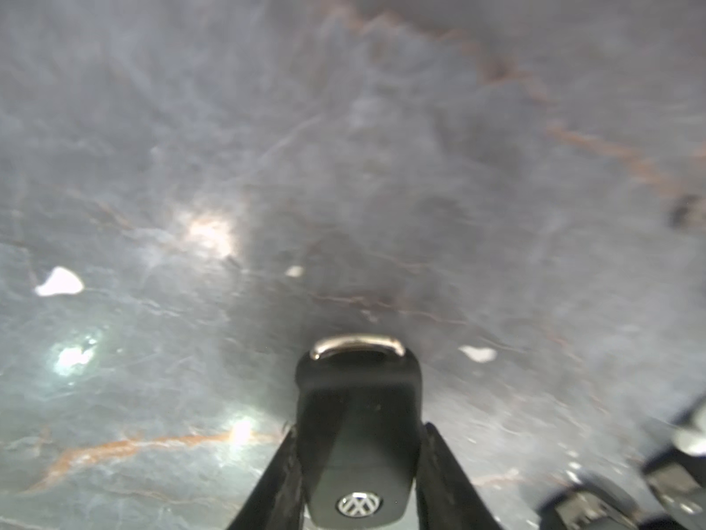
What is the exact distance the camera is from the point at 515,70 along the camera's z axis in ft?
0.21

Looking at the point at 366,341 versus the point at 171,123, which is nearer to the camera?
the point at 171,123

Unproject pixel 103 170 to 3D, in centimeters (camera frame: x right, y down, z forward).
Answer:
(-5.2, -1.9, 6.4)

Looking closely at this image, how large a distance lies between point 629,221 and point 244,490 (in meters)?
0.15

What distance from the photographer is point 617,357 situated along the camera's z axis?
10.4 centimetres

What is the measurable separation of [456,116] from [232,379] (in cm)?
9.0

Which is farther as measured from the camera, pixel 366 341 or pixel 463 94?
pixel 366 341

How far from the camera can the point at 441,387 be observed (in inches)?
3.96

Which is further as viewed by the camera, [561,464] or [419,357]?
[561,464]

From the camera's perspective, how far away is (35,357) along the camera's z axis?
0.08m

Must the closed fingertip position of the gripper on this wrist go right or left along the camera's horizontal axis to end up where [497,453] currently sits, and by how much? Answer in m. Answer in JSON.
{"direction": "right", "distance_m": 0.057}

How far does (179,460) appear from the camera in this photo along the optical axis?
10.2 cm

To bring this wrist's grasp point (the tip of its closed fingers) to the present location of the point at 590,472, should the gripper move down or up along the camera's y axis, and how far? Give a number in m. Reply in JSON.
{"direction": "down", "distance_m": 0.039}

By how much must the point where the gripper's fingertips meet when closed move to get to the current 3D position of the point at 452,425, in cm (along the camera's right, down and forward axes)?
(3.5, 0.5, 1.5)

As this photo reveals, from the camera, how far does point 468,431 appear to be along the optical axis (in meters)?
0.11

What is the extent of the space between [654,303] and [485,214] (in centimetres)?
7.2

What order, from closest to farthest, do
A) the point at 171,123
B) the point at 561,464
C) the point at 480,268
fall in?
1. the point at 171,123
2. the point at 480,268
3. the point at 561,464

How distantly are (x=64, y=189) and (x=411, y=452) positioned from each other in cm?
10.0

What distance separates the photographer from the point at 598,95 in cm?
6.7

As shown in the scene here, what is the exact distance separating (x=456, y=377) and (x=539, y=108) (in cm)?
7.7

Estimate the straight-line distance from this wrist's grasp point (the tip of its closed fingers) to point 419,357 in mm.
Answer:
30

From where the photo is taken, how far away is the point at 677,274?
9.1 cm

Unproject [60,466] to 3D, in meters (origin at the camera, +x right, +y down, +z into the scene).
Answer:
(-0.095, 0.061, 0.098)

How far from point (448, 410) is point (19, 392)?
131 mm

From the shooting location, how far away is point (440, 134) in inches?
2.64

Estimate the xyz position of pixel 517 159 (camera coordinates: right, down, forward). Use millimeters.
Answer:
(40, -24, 71)

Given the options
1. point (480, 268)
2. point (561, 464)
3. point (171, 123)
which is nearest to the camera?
point (171, 123)
